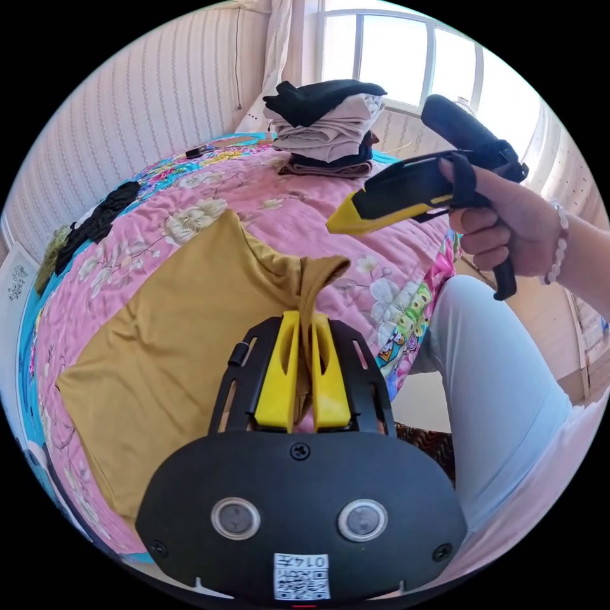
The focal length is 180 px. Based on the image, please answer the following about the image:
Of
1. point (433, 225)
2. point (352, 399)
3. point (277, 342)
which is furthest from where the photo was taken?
point (433, 225)

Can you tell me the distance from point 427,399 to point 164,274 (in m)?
1.250

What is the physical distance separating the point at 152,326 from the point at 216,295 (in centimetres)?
11.1

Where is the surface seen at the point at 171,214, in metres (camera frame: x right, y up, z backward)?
(-0.374, 0.266, -0.363)

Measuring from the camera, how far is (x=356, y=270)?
262 mm

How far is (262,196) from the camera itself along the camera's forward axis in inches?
15.07

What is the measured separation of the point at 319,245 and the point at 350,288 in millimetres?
95

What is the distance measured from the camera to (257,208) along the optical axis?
13.58 inches

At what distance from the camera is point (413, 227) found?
0.339 metres

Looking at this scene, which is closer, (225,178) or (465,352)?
(465,352)

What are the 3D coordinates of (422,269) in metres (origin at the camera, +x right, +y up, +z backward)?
(0.219, 0.080, -0.295)

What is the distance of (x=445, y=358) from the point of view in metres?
0.274

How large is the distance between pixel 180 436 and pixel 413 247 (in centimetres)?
47.0

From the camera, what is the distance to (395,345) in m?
0.241

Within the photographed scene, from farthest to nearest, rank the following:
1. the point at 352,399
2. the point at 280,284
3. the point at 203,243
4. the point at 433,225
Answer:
the point at 433,225 → the point at 203,243 → the point at 280,284 → the point at 352,399

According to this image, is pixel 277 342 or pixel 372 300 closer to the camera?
pixel 277 342

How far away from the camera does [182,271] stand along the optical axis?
0.811 feet

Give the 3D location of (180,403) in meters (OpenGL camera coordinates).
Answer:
(-0.146, -0.106, -0.159)

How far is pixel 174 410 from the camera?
0.154m

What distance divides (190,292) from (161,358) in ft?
0.331

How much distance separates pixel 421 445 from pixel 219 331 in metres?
0.518

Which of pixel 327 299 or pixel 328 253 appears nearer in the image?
pixel 327 299

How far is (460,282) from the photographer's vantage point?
0.999ft
